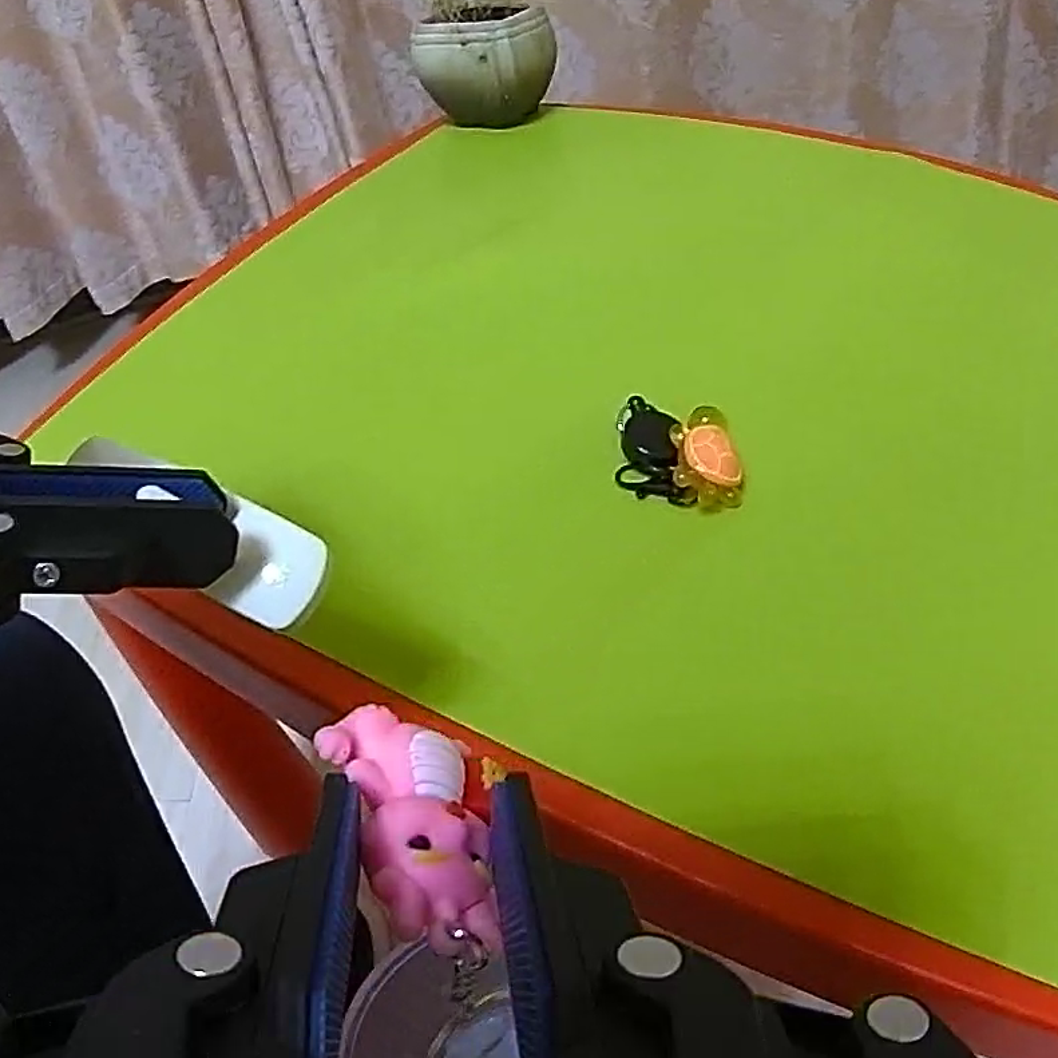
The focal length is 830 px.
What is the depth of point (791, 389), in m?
0.30
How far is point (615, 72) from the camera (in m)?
0.96
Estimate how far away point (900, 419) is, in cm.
28.3
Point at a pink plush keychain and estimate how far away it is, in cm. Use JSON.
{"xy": [428, 851], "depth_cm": 11.3}
